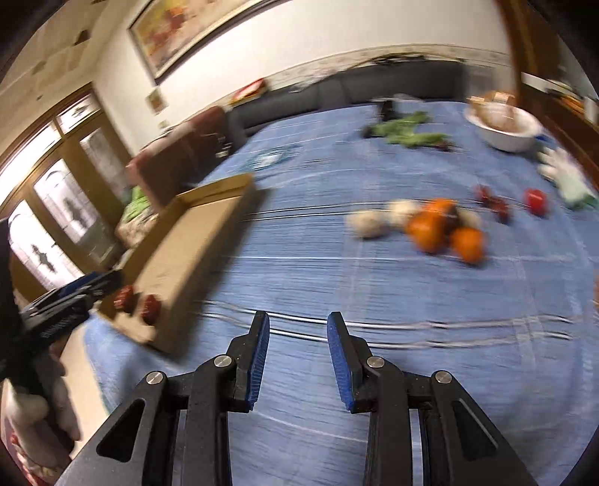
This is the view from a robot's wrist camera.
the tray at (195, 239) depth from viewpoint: 35 cm
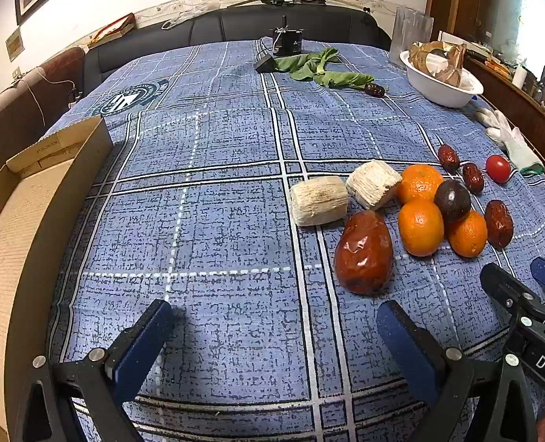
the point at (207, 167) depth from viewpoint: 18 cm
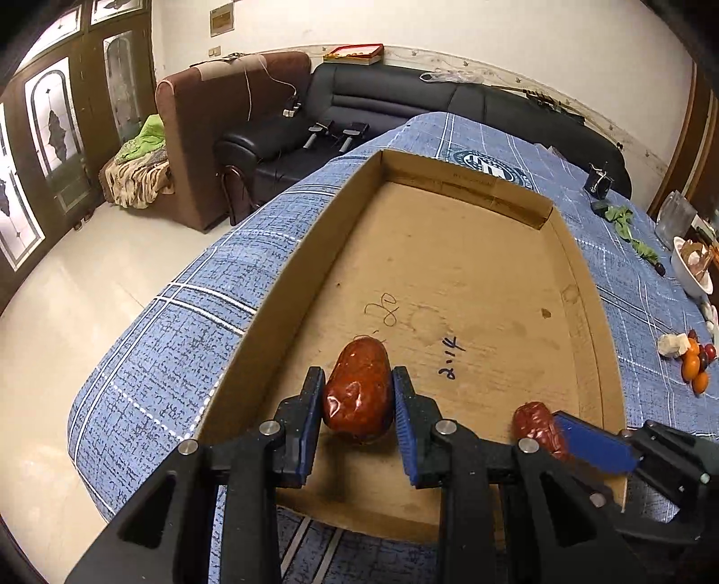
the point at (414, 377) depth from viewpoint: 14 cm
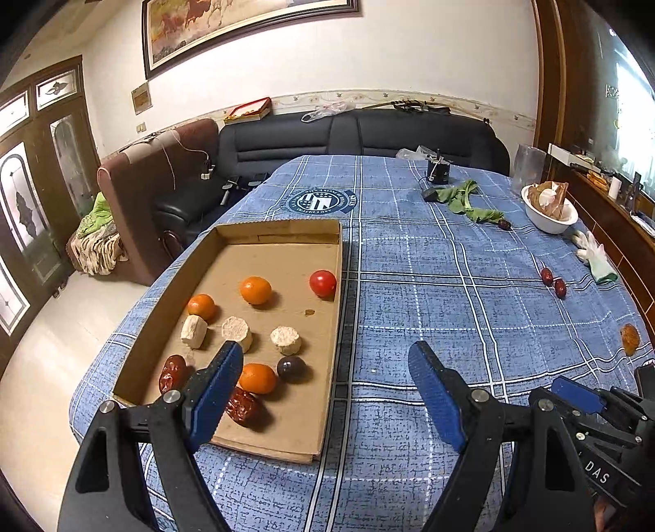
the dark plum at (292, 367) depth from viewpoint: 21 cm
